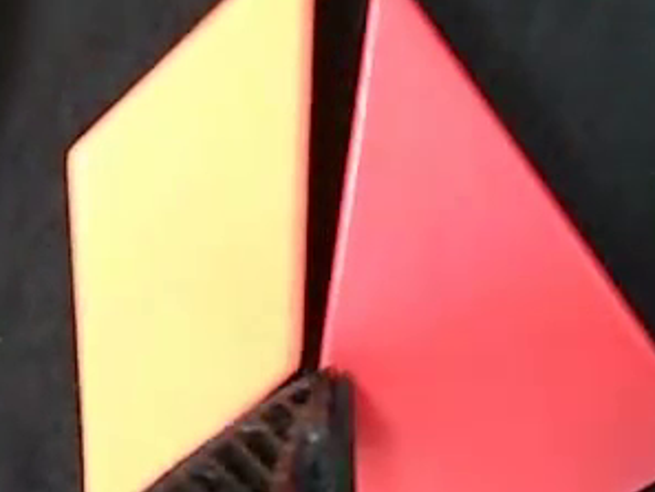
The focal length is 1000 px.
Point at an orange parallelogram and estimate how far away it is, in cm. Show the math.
Location: (186, 237)
Endpoints: (69, 222), (305, 231)
Apparent span = sqrt((305 - 69)**2 + (231 - 222)**2) = 236 px
Actual span ~ 2.8 cm
Distance = focal length * actual span / apparent span = 1000 * 2.8 / 236 = 11.9 cm
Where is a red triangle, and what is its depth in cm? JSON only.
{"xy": [479, 349], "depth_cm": 11.8}
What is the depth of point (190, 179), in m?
0.12
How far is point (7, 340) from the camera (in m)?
0.12
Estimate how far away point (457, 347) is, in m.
0.12
